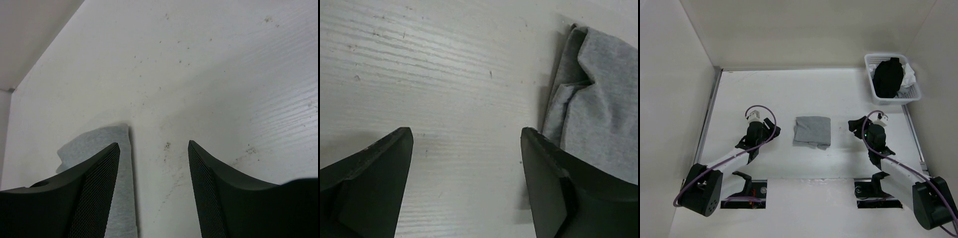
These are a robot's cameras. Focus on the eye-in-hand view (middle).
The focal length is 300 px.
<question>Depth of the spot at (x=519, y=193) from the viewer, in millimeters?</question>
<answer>approx. 236 millimeters</answer>
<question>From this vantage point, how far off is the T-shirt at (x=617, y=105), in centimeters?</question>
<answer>approx. 26.4 centimeters</answer>
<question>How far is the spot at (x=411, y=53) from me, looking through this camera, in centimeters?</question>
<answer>approx. 17.3 centimeters</answer>
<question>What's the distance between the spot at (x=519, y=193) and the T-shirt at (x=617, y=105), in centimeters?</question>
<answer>approx. 11.8 centimeters</answer>
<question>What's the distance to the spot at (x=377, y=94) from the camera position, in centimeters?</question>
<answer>approx. 16.4 centimeters</answer>
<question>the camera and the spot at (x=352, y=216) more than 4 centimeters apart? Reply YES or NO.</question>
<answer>YES</answer>
